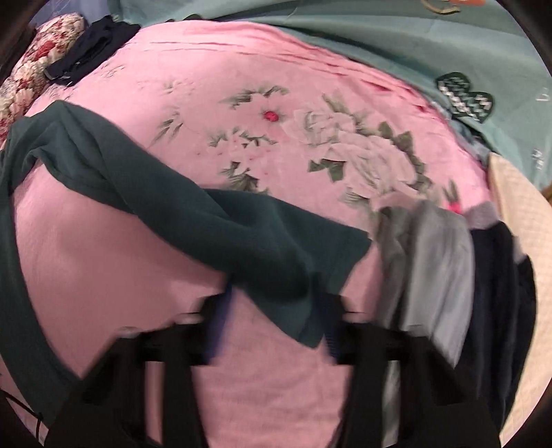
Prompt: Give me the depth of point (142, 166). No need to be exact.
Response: 13cm

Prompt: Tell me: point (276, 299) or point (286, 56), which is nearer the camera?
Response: Point (276, 299)

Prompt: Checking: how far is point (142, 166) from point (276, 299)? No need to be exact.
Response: 13cm

